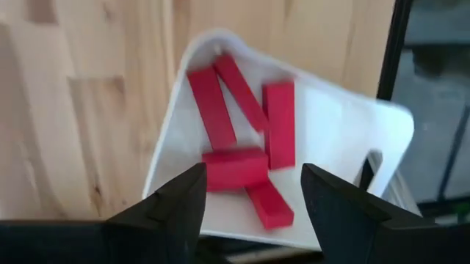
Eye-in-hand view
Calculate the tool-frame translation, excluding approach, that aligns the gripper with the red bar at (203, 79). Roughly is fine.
You'd move 4 cm to the left and 3 cm up.
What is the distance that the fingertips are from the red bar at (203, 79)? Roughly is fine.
Around 13 cm, I'd say.
